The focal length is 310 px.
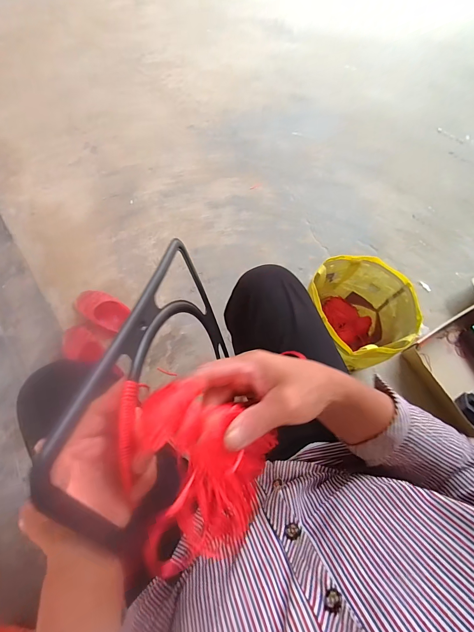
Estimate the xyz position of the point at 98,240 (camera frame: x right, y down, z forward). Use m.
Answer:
(-0.443, -0.239, 0.991)

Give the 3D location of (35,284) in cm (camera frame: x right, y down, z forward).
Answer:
(-61.5, -9.6, 94.7)

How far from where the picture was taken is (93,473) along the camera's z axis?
0.27 m

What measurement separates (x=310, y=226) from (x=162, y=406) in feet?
3.06

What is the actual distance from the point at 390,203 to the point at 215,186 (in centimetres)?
59.1

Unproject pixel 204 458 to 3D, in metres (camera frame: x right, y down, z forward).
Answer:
(-0.026, 0.111, 0.243)

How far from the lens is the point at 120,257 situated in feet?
3.21

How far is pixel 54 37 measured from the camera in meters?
1.45

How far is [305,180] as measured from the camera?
115.4cm

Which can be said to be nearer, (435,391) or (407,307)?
(407,307)

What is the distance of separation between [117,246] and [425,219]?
1.00 metres

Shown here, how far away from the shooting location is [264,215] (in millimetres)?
1056

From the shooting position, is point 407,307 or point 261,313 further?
point 407,307

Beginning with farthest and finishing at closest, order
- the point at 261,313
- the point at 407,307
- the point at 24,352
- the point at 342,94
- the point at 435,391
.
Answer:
the point at 342,94 → the point at 24,352 → the point at 435,391 → the point at 407,307 → the point at 261,313

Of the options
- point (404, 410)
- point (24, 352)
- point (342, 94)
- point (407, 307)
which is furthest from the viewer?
point (342, 94)

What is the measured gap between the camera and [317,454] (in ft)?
1.38

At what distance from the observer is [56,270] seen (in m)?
0.95

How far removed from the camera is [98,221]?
1021mm

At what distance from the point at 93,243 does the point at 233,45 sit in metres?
1.33

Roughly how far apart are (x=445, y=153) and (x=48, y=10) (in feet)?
6.26

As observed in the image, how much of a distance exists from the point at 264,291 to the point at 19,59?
1783 mm

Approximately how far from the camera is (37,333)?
0.91 metres

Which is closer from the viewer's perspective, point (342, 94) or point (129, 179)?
point (129, 179)
